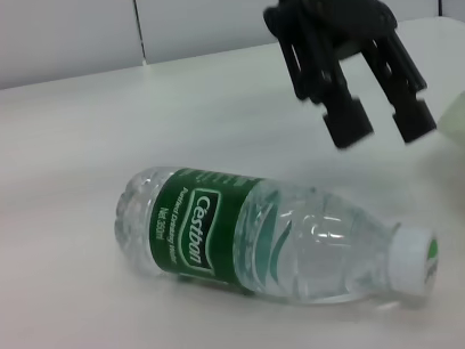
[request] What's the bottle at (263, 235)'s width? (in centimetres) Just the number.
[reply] 6.1
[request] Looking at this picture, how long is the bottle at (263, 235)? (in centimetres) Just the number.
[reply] 18.1
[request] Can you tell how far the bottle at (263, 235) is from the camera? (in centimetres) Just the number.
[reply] 35.4
